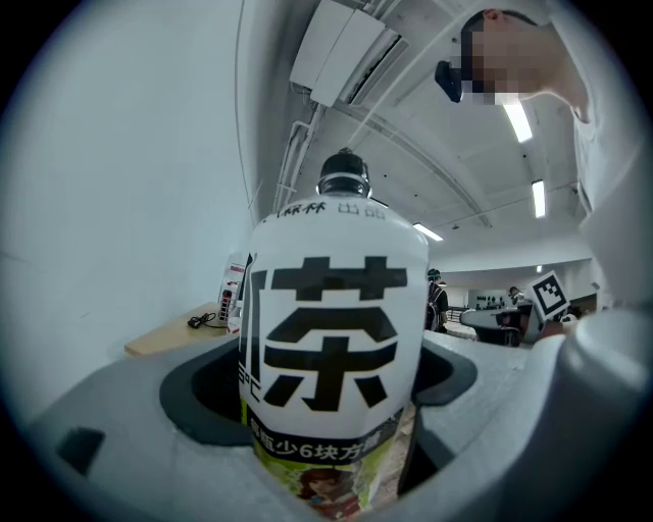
Using depth, how far is point (198, 325) from the drink bottle near (329, 346)?
=> 0.916 metres.
Give me the depth of the drink bottle near (329, 346).
=> 0.070 metres.
Depth reading at point (214, 301)?
=> 1.658 metres.
Find the depth of point (449, 185).
=> 2.482 metres.
Between point (241, 210) and point (198, 325), what's closest to the camera?
=> Point (198, 325).
Find the distance between point (272, 362) and the camera.
=> 0.072 metres.
Point (214, 301) from point (353, 379), distance?
=> 2.185 metres.
